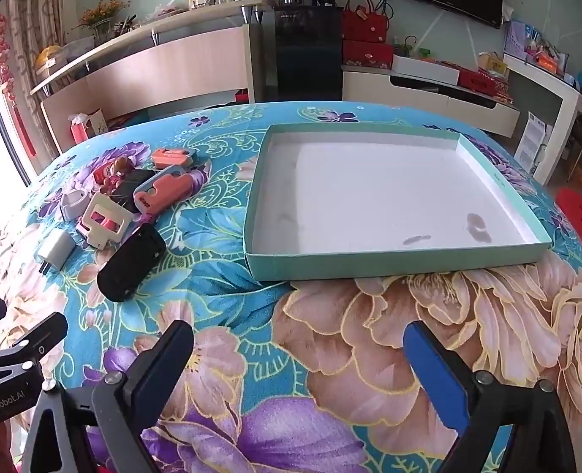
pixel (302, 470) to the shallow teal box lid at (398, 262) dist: 6.0 inches
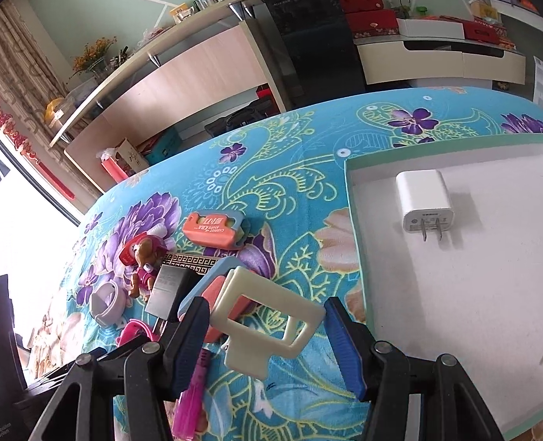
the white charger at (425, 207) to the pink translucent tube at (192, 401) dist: 8.6 inches
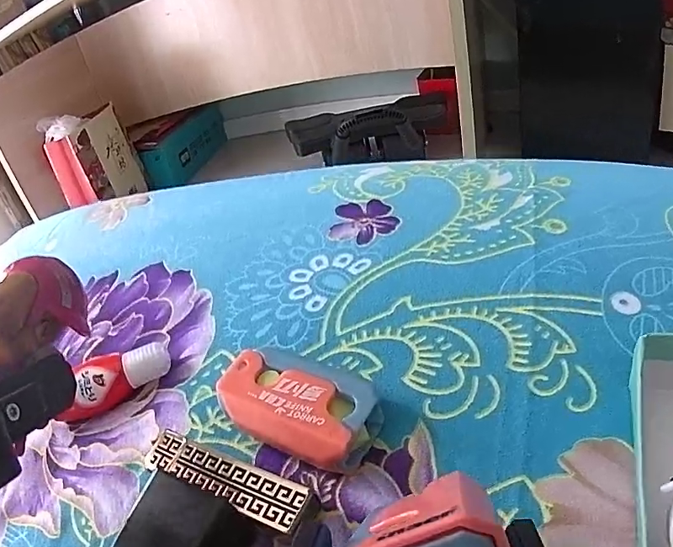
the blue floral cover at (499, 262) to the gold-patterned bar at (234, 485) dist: 6.6 inches
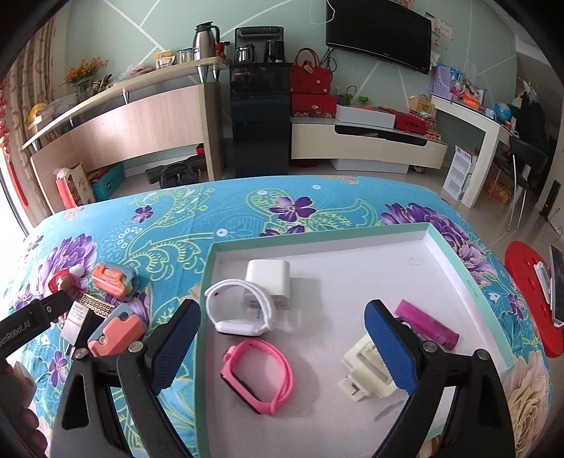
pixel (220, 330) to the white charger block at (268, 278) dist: 2.5 inches
